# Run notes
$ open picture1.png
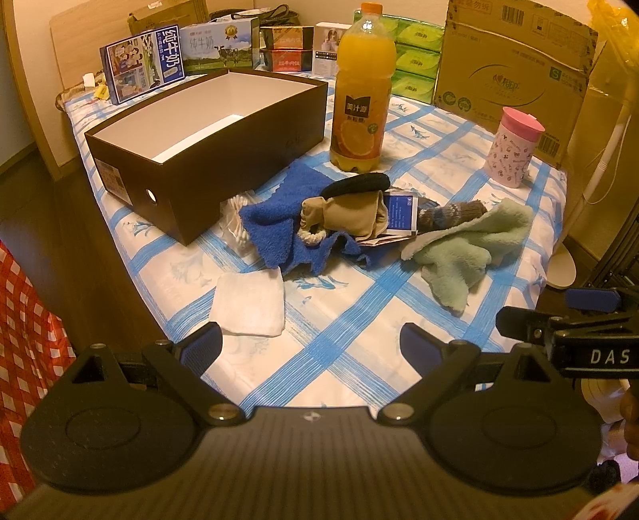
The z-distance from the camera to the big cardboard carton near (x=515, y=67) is 495 mm.
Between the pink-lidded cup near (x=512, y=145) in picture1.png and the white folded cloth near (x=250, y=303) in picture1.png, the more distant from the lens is the pink-lidded cup.
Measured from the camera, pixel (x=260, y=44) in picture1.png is 901 mm away.
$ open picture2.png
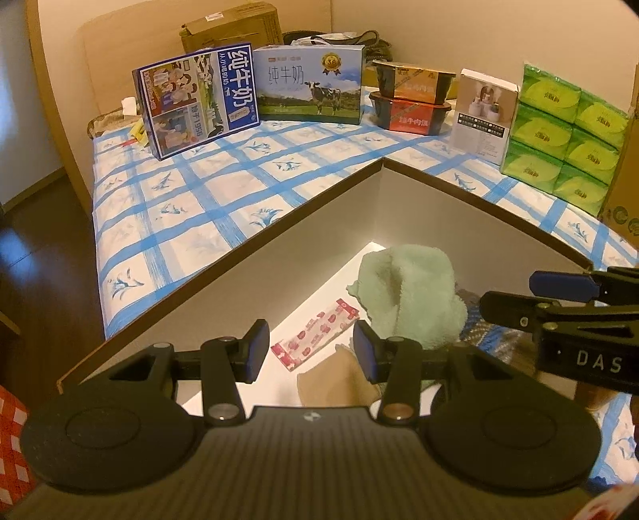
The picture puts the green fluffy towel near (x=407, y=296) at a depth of 218 mm.
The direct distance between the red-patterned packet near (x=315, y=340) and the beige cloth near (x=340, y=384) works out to 74 mm.
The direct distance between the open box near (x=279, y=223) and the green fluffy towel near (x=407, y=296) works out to 111 mm.
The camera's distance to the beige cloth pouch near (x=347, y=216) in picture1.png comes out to 335 mm.
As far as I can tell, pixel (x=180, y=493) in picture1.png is 34 mm from the camera.
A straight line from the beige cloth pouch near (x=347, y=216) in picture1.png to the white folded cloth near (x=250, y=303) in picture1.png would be 144 mm long.
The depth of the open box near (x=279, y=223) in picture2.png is 220 mm.
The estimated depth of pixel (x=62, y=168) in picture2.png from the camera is 1759 mm.
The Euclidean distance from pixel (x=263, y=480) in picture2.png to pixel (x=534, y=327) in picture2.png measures 130 mm.
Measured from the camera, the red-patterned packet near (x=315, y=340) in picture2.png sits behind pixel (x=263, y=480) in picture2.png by 234 mm.
